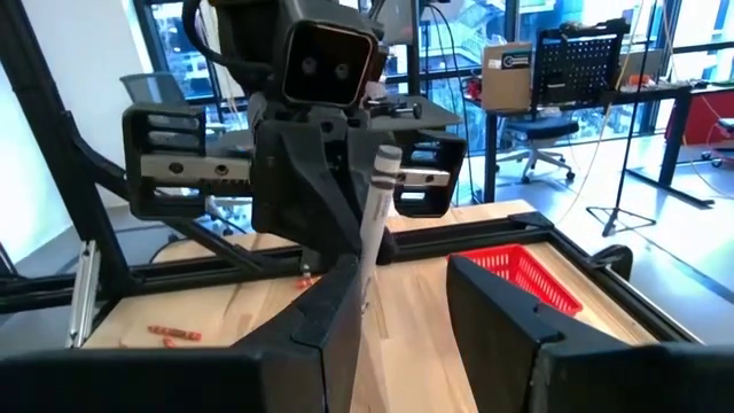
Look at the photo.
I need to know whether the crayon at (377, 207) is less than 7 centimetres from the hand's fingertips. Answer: Yes
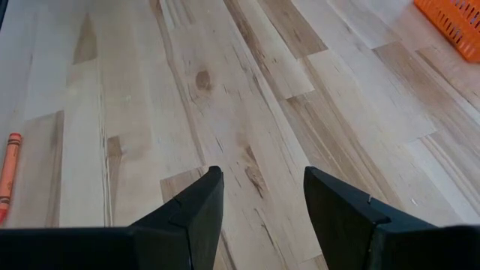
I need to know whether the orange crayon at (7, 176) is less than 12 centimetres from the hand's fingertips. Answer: No
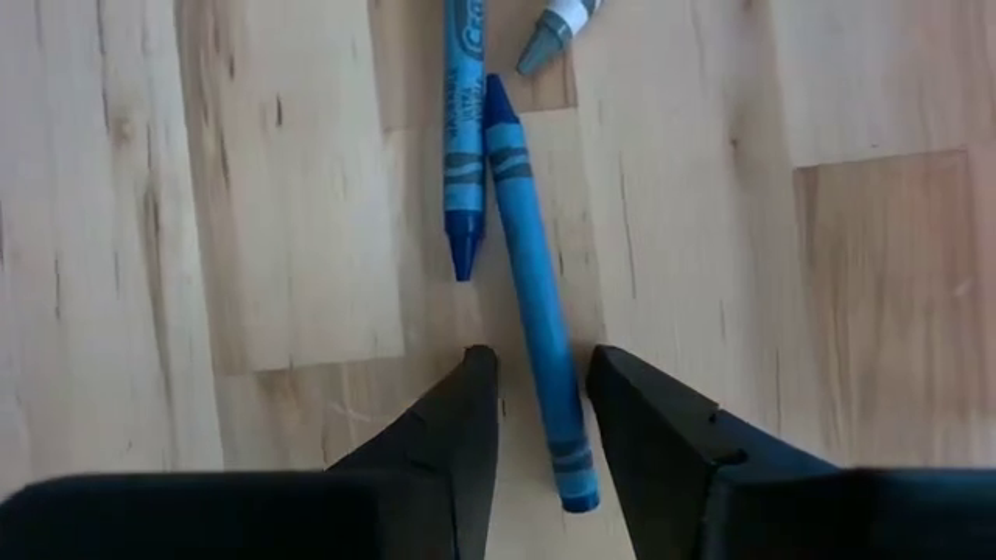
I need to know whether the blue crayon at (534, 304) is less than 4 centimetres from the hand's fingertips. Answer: Yes
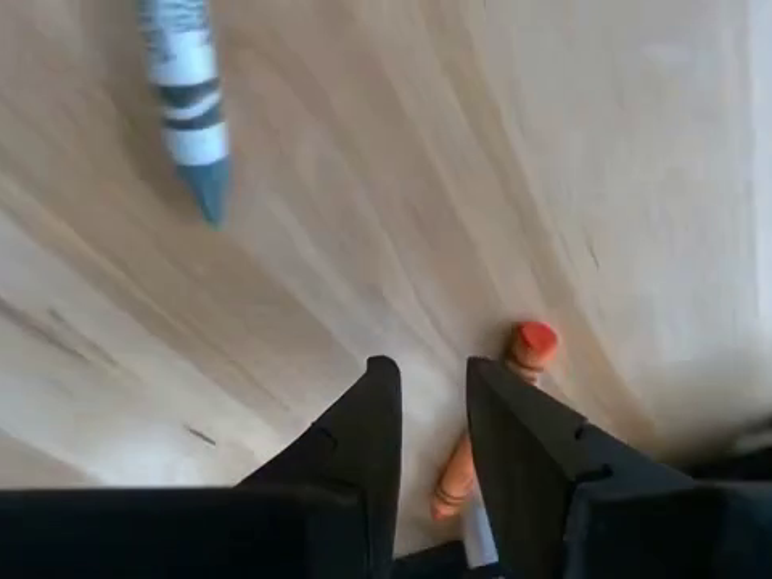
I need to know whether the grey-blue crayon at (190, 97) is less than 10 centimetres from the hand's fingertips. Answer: Yes
